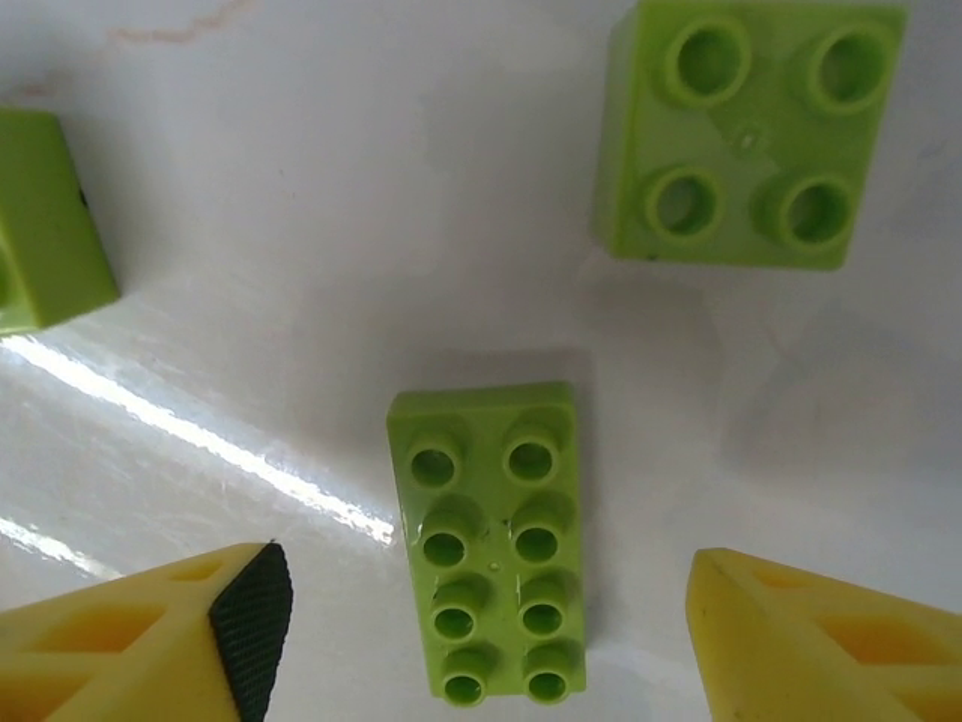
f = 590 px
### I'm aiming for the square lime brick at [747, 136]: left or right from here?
right

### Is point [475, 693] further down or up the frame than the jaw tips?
down

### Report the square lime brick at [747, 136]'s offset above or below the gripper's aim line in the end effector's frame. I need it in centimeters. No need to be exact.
up: 6 cm

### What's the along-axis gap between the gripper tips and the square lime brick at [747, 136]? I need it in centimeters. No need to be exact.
1 cm

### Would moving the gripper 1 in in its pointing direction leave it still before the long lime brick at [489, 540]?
no

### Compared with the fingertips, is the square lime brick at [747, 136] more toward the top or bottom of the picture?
top

